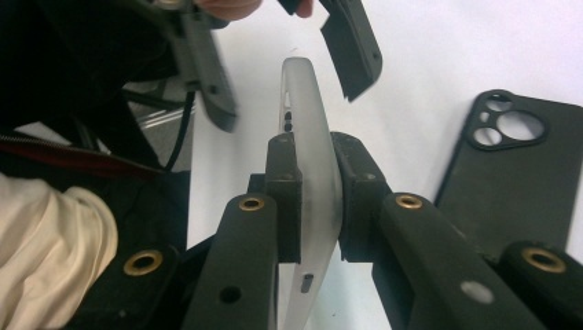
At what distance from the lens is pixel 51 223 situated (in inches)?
11.14

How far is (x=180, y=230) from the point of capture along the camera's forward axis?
29.9 centimetres

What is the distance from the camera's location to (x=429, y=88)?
0.280 meters

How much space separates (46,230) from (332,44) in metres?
0.308

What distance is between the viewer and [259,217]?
0.227 ft

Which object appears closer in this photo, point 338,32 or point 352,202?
point 352,202

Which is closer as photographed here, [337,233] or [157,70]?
[337,233]

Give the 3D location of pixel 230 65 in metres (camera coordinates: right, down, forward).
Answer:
(-0.078, -0.128, 0.384)

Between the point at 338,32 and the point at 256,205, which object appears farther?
the point at 338,32

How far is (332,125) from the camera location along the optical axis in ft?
0.945

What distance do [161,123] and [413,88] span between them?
1.360 meters

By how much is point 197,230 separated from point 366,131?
6.91 inches

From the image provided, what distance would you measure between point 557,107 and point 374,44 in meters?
0.198

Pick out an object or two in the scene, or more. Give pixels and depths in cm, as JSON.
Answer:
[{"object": "case", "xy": [311, 124], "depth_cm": 10.3}]

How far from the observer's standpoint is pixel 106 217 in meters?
0.316

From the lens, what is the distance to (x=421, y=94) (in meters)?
0.279

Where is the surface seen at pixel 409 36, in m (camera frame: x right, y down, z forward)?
(0.129, -0.141, 0.326)

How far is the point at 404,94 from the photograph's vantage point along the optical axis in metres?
0.284
